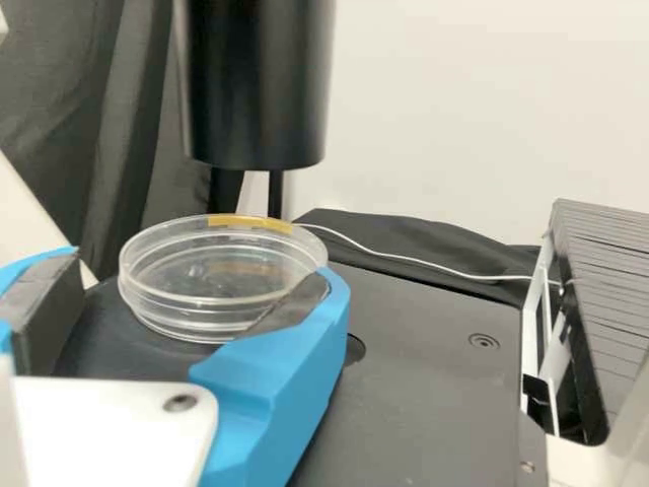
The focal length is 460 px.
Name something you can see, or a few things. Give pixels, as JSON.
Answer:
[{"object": "clear round dish", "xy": [218, 279]}]

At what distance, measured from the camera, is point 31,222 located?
0.682 ft
